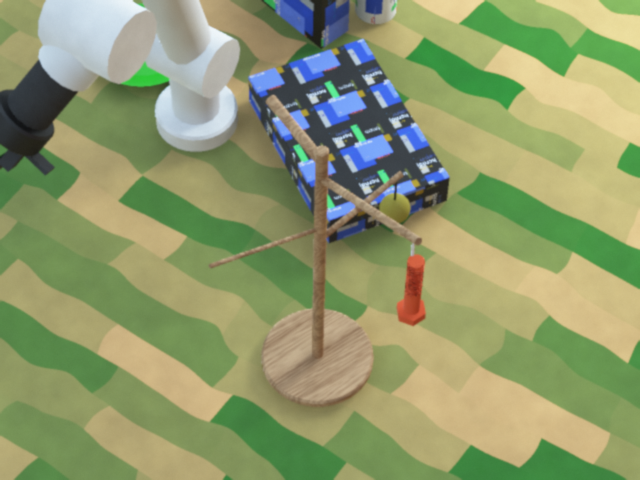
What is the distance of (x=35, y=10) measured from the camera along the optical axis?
8.965 feet

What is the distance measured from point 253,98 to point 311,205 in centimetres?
21.5

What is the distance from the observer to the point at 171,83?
250.8 centimetres

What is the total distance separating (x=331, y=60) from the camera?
102.43 inches

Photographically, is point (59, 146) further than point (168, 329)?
Yes

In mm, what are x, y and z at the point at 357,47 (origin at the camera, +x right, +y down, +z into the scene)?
(57, -295, 2618)

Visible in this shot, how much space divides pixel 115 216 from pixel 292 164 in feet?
0.89

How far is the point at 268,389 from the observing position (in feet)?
7.64

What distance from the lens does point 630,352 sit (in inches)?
93.37

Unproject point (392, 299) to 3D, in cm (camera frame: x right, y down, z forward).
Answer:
(10.3, 8.4, 241.8)

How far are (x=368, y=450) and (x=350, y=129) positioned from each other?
0.51 meters

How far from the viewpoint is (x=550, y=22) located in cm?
273.2

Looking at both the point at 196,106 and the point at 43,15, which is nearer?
the point at 43,15

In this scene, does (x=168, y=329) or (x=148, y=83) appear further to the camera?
(x=148, y=83)

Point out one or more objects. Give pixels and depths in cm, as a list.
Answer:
- ball [395,207]: 217.2 cm
- box [352,130]: 252.2 cm

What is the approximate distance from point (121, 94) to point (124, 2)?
66.2 centimetres

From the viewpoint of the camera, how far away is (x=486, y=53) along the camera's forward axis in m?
2.69

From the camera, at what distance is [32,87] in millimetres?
2028
